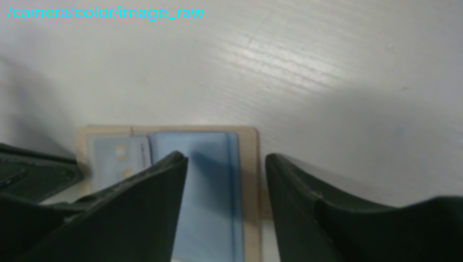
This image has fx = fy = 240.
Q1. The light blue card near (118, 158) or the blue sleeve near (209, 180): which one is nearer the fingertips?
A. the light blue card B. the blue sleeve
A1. B

